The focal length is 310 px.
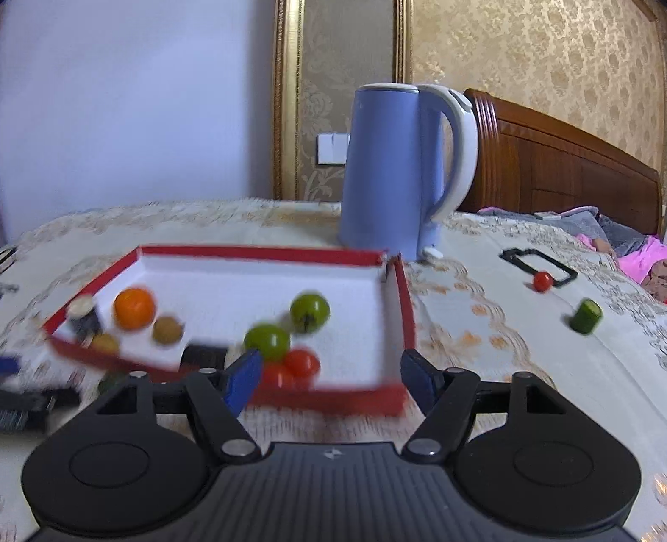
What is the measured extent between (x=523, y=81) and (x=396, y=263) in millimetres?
1165

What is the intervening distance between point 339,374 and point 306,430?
0.055 meters

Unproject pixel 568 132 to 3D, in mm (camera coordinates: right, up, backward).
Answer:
(994, 598, -976)

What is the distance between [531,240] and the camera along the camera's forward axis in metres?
0.514

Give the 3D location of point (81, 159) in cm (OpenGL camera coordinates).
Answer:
(-88.0, 40.0, -80.0)

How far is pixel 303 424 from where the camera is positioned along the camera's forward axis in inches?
7.23

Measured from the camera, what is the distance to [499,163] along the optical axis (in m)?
0.921

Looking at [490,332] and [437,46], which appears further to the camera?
[437,46]

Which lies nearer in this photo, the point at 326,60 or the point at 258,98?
the point at 326,60

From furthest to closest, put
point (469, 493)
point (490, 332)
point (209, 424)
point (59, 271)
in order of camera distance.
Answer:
point (59, 271), point (490, 332), point (209, 424), point (469, 493)

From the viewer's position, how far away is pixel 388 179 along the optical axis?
373mm

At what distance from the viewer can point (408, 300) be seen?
260 millimetres

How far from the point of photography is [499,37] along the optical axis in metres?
0.828

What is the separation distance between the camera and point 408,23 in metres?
0.734

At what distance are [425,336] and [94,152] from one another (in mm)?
1150

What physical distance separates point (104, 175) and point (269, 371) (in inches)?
42.03

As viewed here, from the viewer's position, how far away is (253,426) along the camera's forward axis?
7.08 inches

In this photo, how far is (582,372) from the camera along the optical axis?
21.3 centimetres

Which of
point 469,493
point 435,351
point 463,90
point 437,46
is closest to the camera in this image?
point 469,493

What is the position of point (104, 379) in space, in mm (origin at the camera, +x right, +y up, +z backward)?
(-144, -68, -153)

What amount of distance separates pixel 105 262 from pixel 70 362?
22.6 centimetres

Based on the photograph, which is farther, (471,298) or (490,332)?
(471,298)

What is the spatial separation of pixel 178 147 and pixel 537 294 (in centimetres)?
101.2
